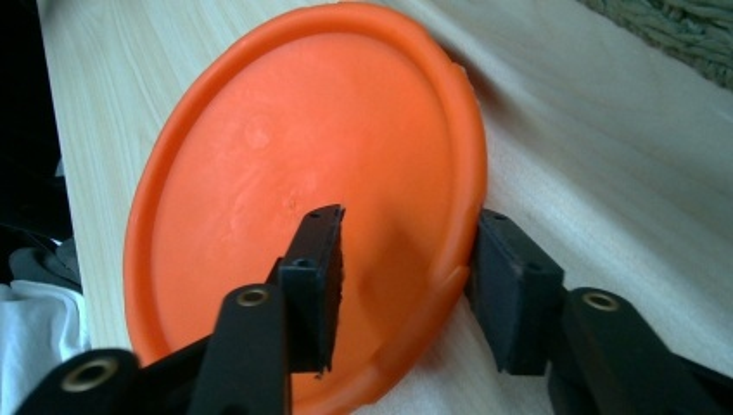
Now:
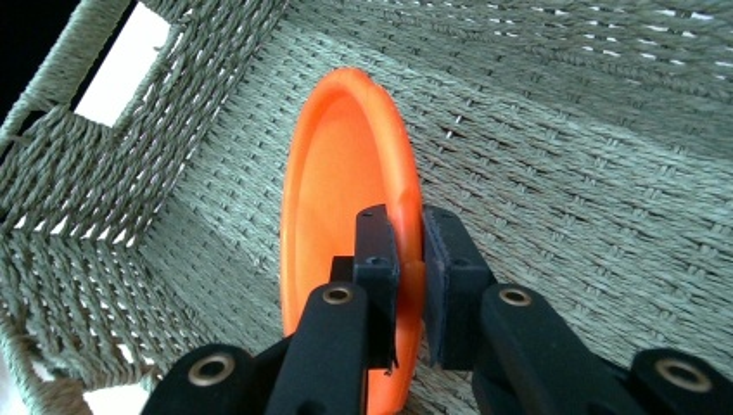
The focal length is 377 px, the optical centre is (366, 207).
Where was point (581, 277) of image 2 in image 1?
out of view
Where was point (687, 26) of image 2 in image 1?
out of view
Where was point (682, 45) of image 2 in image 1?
out of view
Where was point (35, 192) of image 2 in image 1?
out of view
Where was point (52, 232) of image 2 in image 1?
out of view
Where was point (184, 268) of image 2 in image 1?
out of view
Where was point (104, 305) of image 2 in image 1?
out of view
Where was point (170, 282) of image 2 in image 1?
out of view
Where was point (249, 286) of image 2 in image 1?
out of view
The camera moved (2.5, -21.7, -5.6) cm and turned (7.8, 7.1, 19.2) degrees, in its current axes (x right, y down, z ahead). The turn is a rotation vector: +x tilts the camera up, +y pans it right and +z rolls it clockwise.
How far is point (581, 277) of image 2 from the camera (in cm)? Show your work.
Match in image 1: out of view, so can't triangulate
Depth ≈ 17.3 cm
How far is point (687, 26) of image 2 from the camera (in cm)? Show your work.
Match in image 1: out of view, so can't triangulate
Depth ≈ 14.4 cm
